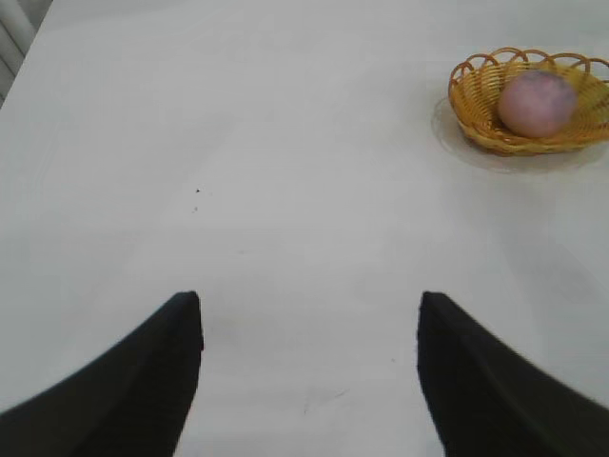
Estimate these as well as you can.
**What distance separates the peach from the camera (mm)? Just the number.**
384

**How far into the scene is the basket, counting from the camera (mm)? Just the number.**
426

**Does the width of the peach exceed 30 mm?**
Yep.

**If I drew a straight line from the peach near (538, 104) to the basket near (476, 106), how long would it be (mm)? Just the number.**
55

